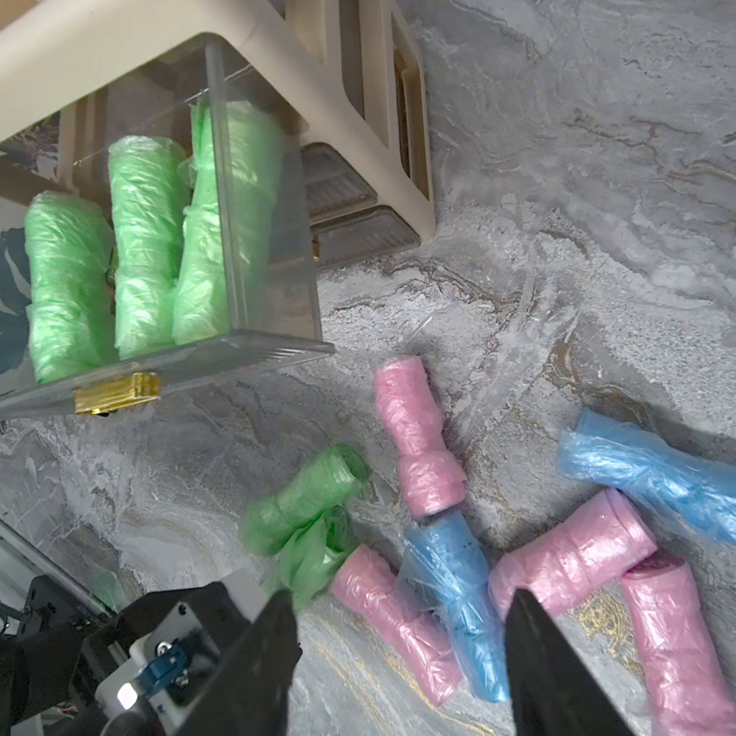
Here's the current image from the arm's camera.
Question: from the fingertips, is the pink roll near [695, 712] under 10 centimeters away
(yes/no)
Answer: no

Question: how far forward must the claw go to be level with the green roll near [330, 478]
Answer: 8.2 inches in the pointing direction.

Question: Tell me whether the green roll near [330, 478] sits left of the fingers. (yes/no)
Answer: yes

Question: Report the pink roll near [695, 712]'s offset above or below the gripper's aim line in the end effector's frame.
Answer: The up/down offset of the pink roll near [695, 712] from the tool axis, in the gripper's own frame, is 7.1 inches down.

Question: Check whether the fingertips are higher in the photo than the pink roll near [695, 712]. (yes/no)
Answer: Yes.

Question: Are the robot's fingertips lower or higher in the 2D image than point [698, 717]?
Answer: The robot's fingertips are higher in the 2D image.

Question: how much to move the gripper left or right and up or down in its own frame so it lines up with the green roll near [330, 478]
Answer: Go 2.3 inches to the left and 5.7 inches down.

